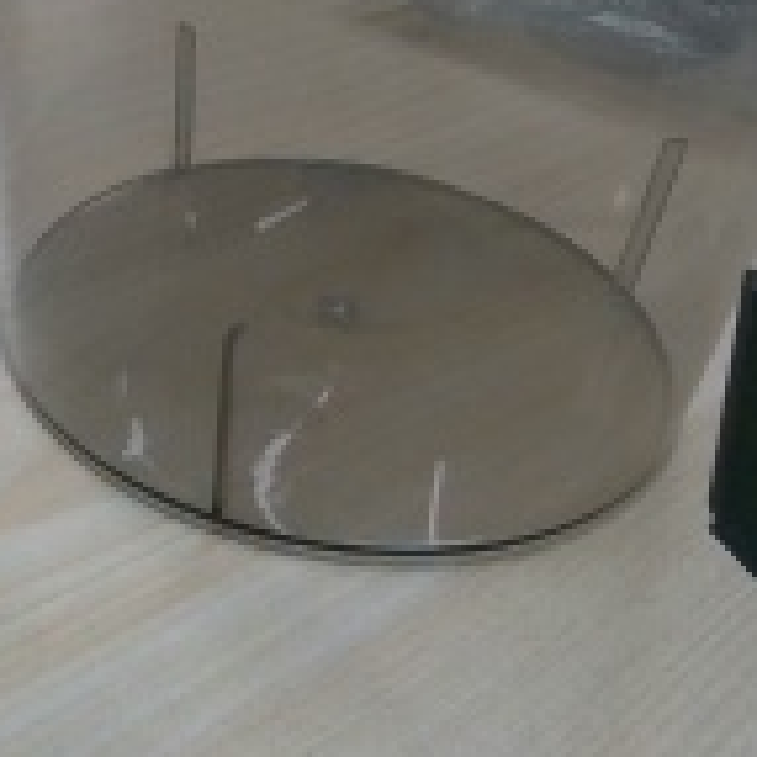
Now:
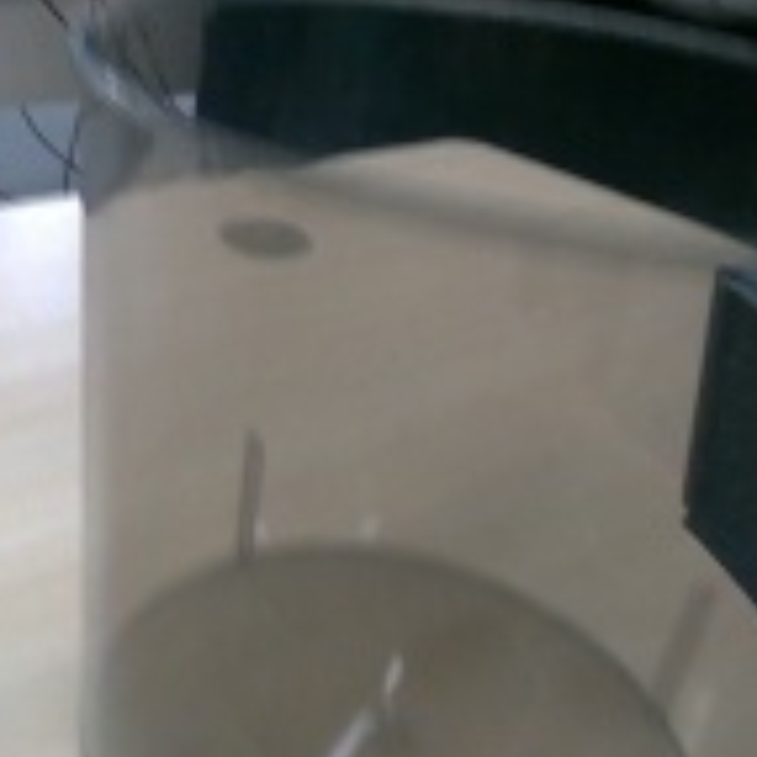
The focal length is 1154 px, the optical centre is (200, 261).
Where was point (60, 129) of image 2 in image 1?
out of view
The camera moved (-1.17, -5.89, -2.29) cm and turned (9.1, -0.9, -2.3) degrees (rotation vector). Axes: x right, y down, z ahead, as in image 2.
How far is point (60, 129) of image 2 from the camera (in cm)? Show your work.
Same point in image 1: out of view, so can't triangulate
Depth: about 254.5 cm
